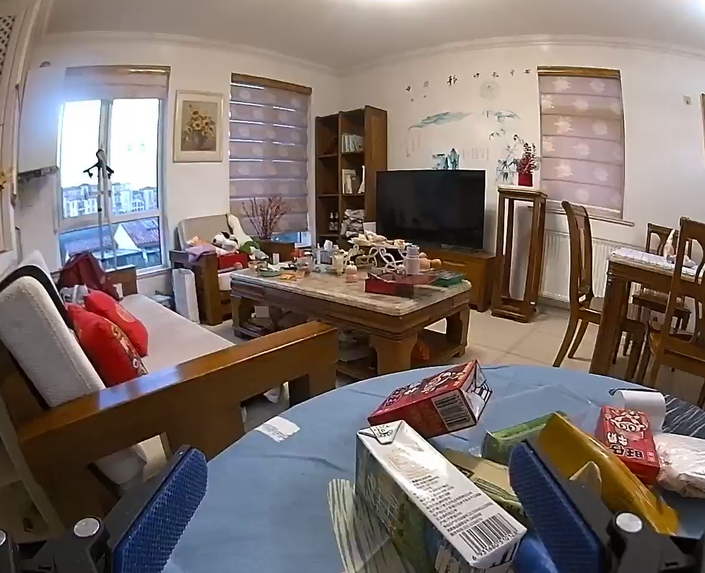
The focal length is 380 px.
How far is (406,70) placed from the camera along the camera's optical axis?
379.3cm

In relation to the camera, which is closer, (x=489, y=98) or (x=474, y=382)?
(x=474, y=382)

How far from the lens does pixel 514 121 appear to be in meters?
3.177

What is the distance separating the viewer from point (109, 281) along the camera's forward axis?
7.345 ft

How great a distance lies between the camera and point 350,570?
175 millimetres

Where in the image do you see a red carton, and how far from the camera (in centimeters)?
(431, 401), 24.5 centimeters

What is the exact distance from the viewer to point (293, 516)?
0.217 metres

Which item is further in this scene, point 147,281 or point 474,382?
point 147,281

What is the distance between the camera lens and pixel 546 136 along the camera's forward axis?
9.947 ft

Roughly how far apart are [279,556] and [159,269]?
3.444 m

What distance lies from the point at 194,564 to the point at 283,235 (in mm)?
4149

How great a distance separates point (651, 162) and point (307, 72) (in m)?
3.782

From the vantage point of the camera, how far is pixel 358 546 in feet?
0.626

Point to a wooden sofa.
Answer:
[183,382]

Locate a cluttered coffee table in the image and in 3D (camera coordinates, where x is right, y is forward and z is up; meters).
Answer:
(360, 294), at (0.038, 1.889, -0.041)

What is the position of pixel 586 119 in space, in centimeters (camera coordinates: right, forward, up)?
(208.4, 273.2, 161.1)

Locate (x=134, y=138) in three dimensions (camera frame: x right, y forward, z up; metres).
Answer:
(-1.952, 2.845, 1.421)

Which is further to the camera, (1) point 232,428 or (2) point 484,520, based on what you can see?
(1) point 232,428

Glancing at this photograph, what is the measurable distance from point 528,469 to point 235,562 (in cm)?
18.7

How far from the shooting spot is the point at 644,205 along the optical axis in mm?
2506
